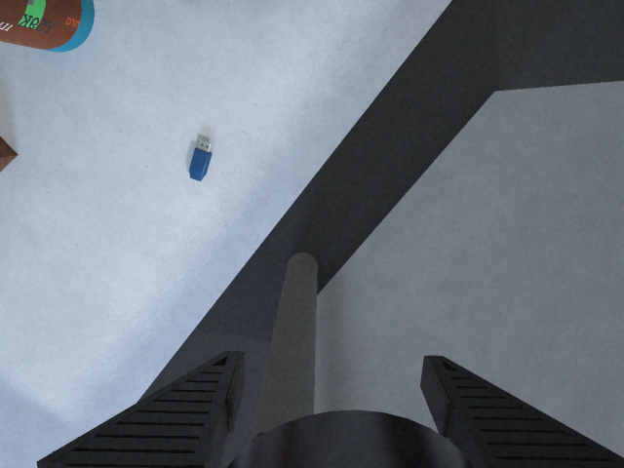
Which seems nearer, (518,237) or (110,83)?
(110,83)

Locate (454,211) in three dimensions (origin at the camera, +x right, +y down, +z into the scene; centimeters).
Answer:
(28.3, -4.5, 79.6)

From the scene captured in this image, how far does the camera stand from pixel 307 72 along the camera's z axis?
0.272 meters

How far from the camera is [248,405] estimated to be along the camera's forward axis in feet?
4.454

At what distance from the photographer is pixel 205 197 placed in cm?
30.1

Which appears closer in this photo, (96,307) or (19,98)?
(19,98)

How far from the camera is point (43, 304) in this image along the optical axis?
0.331 m

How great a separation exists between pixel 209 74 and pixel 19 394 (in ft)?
1.078

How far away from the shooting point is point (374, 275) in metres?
0.936

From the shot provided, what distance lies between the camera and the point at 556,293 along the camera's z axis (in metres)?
0.450

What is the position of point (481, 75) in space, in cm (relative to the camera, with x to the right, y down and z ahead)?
(43.2, -40.5, 102.7)

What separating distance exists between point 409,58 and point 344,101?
2.793ft

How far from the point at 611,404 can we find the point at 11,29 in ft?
1.599

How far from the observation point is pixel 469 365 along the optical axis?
494 millimetres

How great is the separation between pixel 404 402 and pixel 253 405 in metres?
0.931

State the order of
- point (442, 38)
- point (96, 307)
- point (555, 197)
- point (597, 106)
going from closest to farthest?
point (96, 307), point (555, 197), point (597, 106), point (442, 38)

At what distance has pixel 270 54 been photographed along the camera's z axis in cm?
26.9
